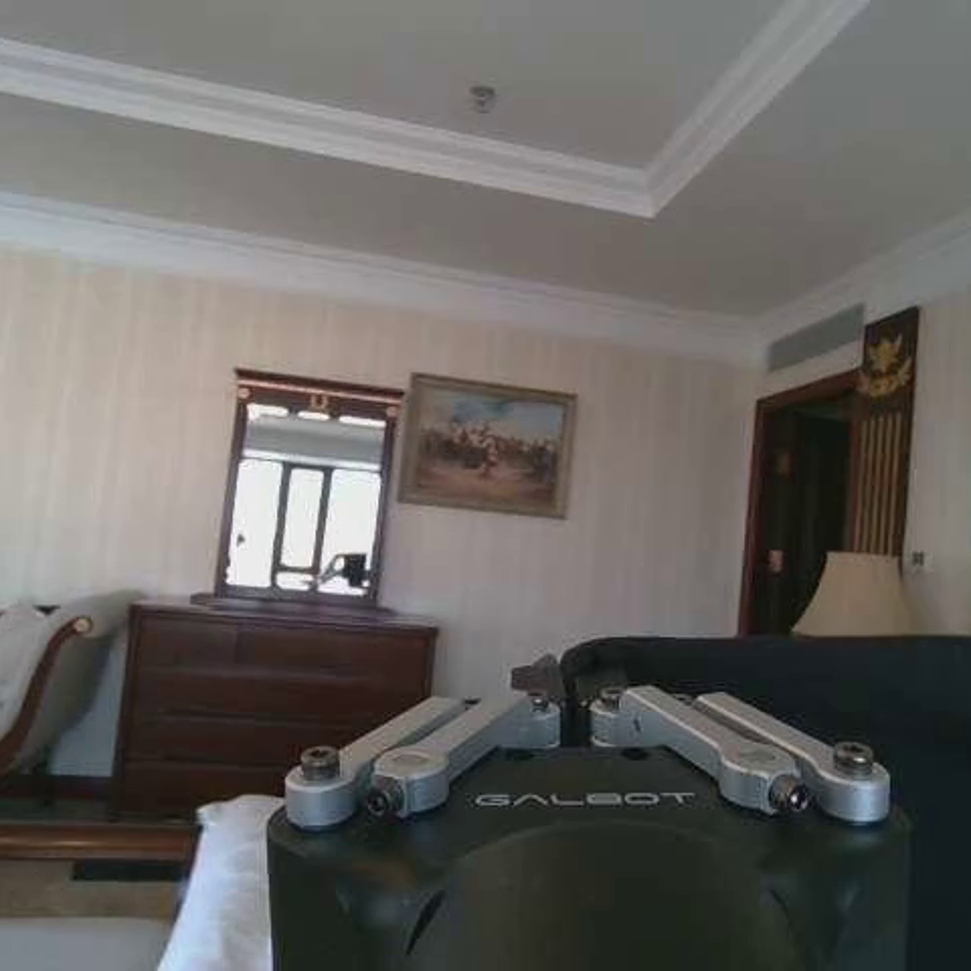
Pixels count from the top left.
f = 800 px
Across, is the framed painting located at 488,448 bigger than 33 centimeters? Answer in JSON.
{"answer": true}
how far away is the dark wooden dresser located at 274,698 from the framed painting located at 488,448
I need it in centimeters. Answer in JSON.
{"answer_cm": 147.1}
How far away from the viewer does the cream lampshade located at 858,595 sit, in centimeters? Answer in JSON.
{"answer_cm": 263.8}
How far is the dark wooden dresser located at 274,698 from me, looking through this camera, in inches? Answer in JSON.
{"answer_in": 120.8}
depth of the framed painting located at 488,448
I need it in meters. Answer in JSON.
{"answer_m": 3.778}
